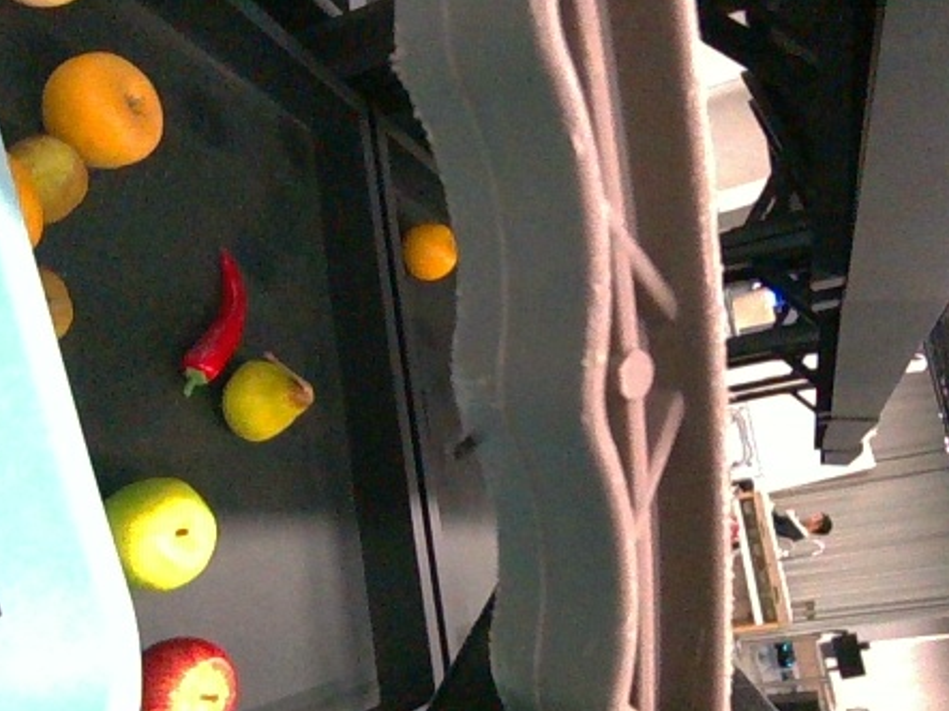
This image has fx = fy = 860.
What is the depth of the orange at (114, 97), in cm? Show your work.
Actual span ≈ 7.3 cm
Edges: (76, 146), (137, 68)
Span in pixels = √((137 − 76)² + (146 − 68)²) = 99 px
Depth = focal length × actual span / span in pixels = 860 × 7.3 / 99 = 63.4 cm
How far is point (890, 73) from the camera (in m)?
0.377
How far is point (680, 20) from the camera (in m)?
0.066
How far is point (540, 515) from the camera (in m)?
0.065
